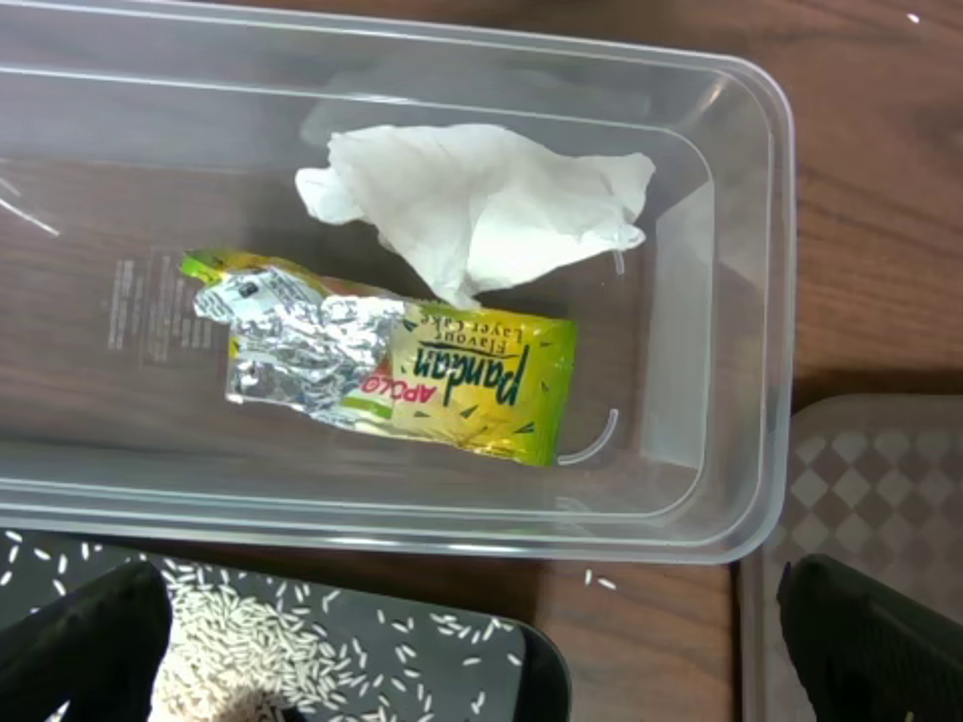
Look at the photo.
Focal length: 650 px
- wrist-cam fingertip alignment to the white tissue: 0.2 in to the right, 1.0 in up.
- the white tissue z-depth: 8.2 in.
